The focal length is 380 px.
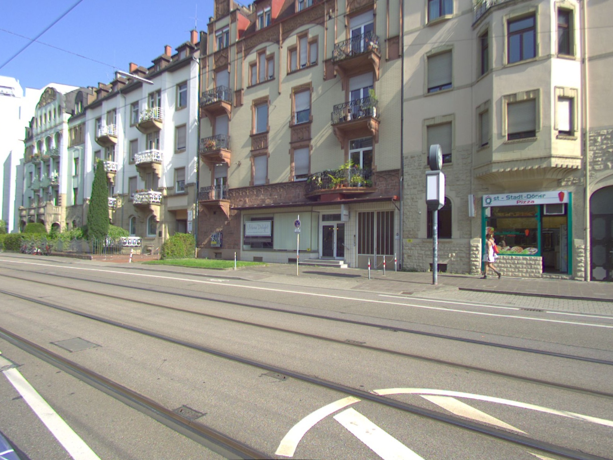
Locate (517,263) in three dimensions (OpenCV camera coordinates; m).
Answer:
(8.82, 1.36, 16.76)

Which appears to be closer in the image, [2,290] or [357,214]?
[2,290]

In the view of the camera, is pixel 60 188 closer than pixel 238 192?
No

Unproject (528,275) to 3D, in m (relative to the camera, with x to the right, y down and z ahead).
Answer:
(9.11, 1.81, 16.54)

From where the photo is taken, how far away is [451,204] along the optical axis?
18.5m

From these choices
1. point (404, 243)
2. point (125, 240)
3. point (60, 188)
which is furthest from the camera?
point (60, 188)

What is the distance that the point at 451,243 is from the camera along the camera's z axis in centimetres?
1833

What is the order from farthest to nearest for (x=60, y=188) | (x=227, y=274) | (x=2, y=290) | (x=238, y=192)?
(x=60, y=188)
(x=238, y=192)
(x=227, y=274)
(x=2, y=290)

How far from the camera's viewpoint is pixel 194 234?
29224 millimetres

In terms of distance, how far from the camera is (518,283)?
14.6m

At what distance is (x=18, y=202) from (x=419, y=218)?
208 feet

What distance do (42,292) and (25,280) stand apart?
4.74 m

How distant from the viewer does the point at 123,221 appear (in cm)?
3590

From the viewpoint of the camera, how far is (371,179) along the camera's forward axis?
20.8m

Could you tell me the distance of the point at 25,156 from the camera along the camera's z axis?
5262cm

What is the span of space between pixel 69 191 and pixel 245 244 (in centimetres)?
2949

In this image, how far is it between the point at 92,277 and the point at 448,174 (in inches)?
651

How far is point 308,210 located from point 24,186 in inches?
1977

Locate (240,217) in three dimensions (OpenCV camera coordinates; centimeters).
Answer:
(-462, -87, 2644)

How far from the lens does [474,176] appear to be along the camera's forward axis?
58.5 ft

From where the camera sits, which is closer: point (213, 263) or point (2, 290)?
point (2, 290)

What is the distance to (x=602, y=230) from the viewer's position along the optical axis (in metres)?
15.6

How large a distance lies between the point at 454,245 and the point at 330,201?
6655 millimetres
